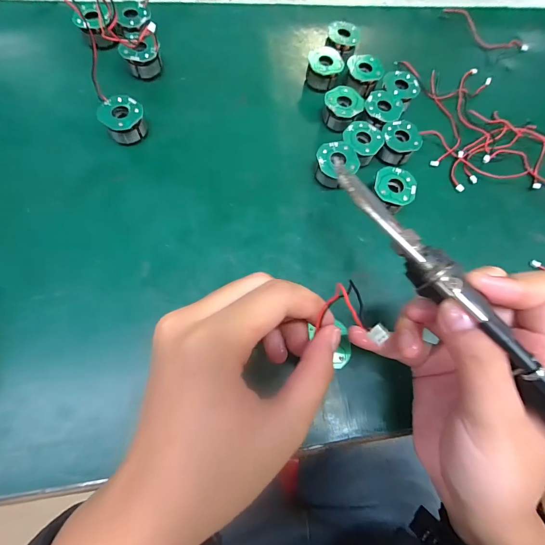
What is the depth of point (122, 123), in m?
0.23
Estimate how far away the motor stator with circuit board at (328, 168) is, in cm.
23.6
